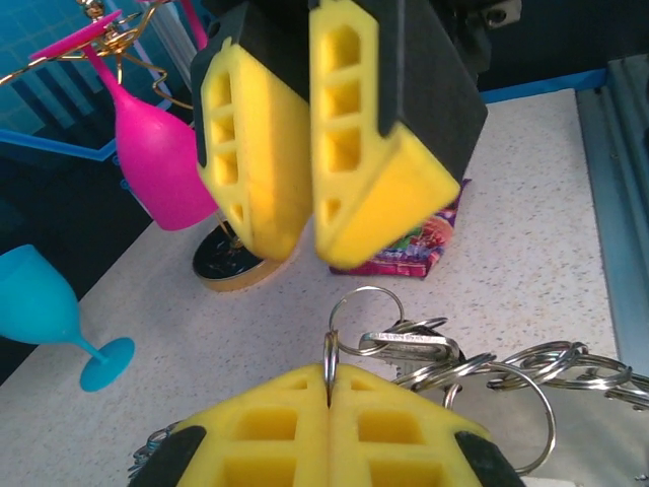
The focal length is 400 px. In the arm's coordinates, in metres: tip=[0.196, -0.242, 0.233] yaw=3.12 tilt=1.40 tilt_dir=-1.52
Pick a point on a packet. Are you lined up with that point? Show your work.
Packet: at (416, 249)
Where the gripper would land if it went straight down: below the picture
Error right in the picture ≈ 0.020 m
Error up in the picture ≈ 0.266 m
Picture right, in the arm's axes = (cos(yaw), sin(yaw)) = (cos(3.12), sin(3.12)) = (-1.000, 0.022)
Picture up, in the arm's axes = (-sin(yaw), cos(yaw)) = (-0.022, -1.000)
Move = error right × picture right + error up × picture up = 0.020 × (-1.000, 0.022) + 0.266 × (-0.022, -1.000) = (-0.026, -0.266) m
New position = tip + move = (0.196, -0.242) + (-0.026, -0.266) = (0.170, -0.508) m
Length of the move = √((-0.026)² + (-0.266)²) = 0.267 m
Lined up (within 0.02 m)? 0.267 ≥ 0.02, so no
